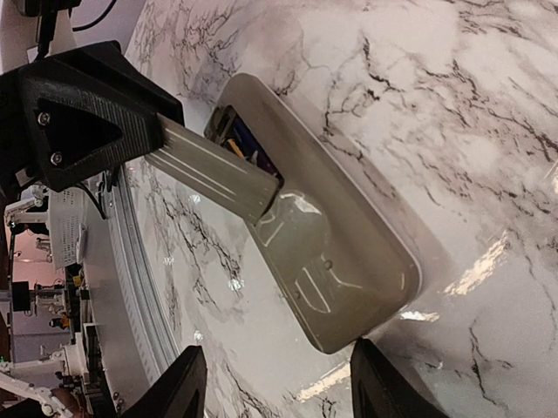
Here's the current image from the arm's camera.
In the real world, how long is the thin grey cover? I need it in centimetres. Number only.
=> 4.6
What's the camera depth reading for the thin grey cover? I need it in centimetres. Number only.
=> 10.8
distance from camera to the remote? I need it in centimetres. Number only.
=> 12.2
